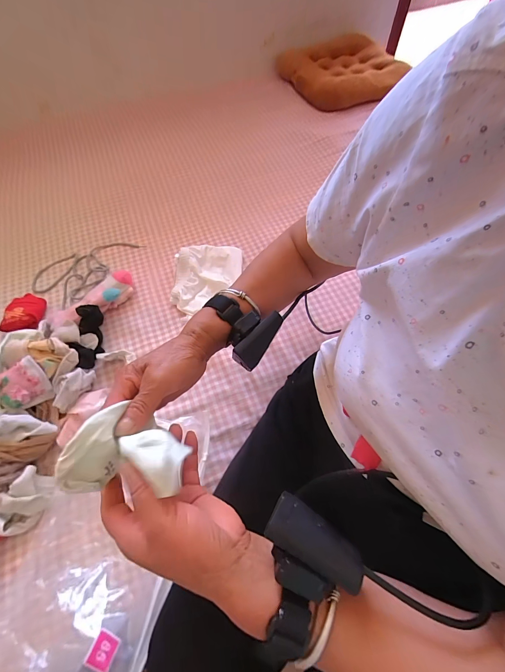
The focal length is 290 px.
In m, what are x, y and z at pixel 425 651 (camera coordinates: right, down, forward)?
(0.113, 0.206, 0.188)

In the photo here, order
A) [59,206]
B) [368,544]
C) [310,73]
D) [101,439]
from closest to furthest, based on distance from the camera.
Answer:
[101,439]
[368,544]
[59,206]
[310,73]

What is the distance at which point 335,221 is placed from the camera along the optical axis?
0.263 m

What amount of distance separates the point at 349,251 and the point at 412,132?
10.9 cm

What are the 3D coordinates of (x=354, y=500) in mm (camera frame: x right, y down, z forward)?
(104, 168, 295)

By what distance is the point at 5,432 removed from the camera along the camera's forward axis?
0.452 meters

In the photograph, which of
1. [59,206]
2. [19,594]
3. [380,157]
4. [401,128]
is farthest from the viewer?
[59,206]

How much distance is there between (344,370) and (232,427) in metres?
0.337

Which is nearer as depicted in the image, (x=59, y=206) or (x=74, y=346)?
(x=74, y=346)

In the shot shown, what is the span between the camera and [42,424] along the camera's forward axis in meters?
0.485

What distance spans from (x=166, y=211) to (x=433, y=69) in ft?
2.575

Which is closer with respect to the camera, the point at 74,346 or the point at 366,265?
the point at 366,265

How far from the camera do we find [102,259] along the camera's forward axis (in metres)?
0.726

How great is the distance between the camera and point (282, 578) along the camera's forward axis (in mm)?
198

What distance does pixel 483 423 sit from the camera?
0.175 m

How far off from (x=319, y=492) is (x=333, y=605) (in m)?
0.107

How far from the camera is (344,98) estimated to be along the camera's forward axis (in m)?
0.930

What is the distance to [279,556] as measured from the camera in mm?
207

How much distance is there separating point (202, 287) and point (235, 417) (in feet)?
0.964

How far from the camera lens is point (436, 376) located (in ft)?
0.586

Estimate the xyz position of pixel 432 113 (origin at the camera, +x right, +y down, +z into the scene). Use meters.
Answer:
(0.097, -0.120, 0.155)

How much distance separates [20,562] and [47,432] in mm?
189

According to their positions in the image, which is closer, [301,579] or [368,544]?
[301,579]
